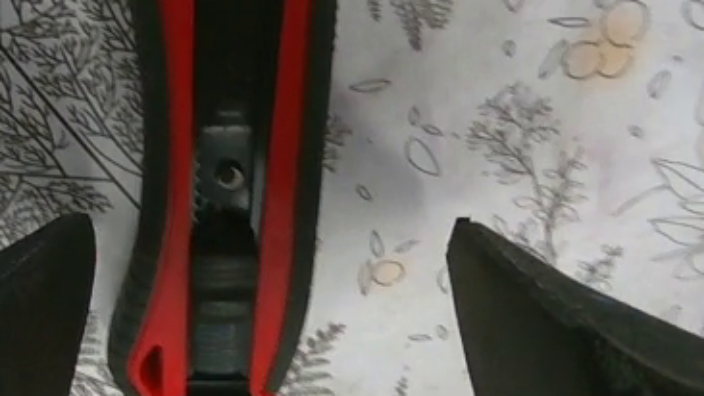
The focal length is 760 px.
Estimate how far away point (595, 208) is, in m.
0.17
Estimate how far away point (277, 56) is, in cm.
11.9
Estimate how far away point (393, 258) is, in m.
0.17
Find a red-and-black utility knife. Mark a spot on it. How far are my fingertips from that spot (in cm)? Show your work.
Where the fingertips would meet: pixel (270, 238), depth ≈ 14.9 cm
Red-and-black utility knife: pixel (231, 64), depth ≈ 12.0 cm
Ahead = object depth − fingertip depth = 12.0 − 14.9 = -2.9 cm
Right of the fingertips ≈ -0.6 cm
Down from the fingertips ≈ -3.1 cm
Total distance = √(ahead² + right² + down²) = √((-2.9)² + (-0.6)² + (-3.1)²) = 4.3 cm
